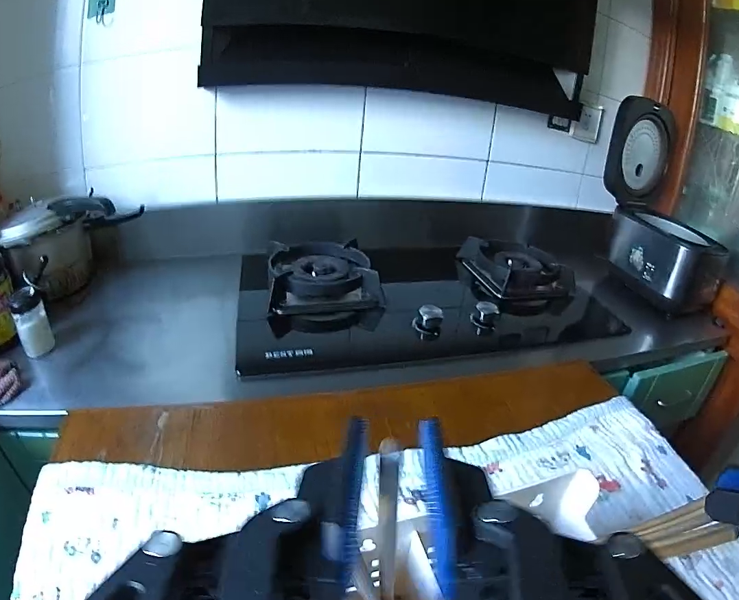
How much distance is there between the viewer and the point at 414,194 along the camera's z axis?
1.023 m

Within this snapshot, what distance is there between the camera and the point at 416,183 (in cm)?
100.9

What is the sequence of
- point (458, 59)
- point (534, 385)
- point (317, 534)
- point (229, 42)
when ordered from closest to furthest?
point (317, 534), point (534, 385), point (229, 42), point (458, 59)

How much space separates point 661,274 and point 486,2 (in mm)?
730

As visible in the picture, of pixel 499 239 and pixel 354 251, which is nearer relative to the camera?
pixel 354 251

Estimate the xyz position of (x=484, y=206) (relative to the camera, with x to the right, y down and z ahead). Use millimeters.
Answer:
(293, -244, 1049)

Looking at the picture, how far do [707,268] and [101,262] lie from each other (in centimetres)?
144.5

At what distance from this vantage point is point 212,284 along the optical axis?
31.99 inches

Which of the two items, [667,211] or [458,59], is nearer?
[458,59]

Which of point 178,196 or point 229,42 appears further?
point 178,196

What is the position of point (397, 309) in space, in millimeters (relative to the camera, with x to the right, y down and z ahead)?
(51, 17, 768)

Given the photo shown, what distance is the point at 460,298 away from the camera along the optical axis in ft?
2.694

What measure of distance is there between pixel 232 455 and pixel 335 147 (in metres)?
0.718

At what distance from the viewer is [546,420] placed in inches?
19.88

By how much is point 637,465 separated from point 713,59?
1171mm

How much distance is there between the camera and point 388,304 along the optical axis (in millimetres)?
782

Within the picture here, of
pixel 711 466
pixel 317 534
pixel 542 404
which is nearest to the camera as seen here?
pixel 317 534

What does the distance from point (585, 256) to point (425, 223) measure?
49.7 centimetres

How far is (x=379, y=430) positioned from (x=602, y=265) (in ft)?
2.951

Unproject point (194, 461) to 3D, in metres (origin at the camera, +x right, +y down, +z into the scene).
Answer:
(-0.197, 0.175, 0.417)

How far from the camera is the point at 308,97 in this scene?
85.2 cm

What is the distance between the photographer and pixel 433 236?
1052 millimetres

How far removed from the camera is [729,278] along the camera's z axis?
822 mm
